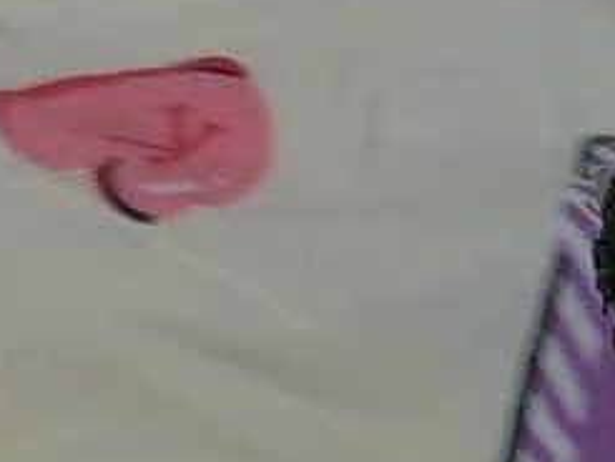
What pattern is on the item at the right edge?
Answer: Diagonal purple and white stripes
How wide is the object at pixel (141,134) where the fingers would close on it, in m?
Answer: approx. 0.064m
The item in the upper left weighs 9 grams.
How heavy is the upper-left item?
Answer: It weighs 9 grams.
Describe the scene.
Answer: A glossy pink object with dark edges lies on a pale, slightly wrinkled surface. At the right, part of a purple and white striped item with a dark edge is in view. The picture is rather blurry.
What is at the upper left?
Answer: A glossy pink object
